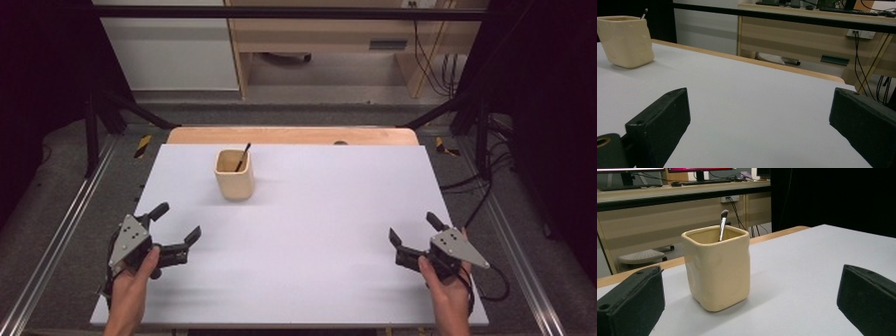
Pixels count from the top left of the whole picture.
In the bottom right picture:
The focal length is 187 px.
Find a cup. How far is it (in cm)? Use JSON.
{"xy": [718, 266], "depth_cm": 24.5}
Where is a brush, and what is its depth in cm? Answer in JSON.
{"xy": [722, 224], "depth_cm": 30.4}
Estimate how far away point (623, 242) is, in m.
1.308
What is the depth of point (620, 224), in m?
1.251
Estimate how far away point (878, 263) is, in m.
0.394
